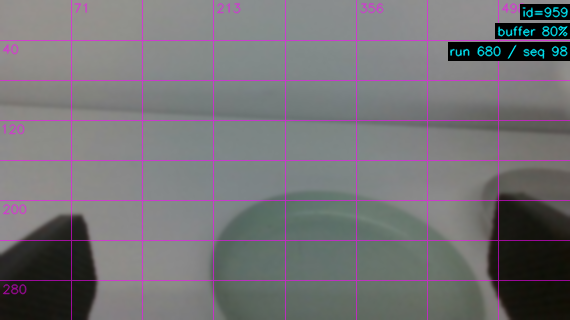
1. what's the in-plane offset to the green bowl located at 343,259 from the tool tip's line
51 millimeters to the right, 168 millimeters down
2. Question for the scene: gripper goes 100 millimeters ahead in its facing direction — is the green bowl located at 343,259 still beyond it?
yes
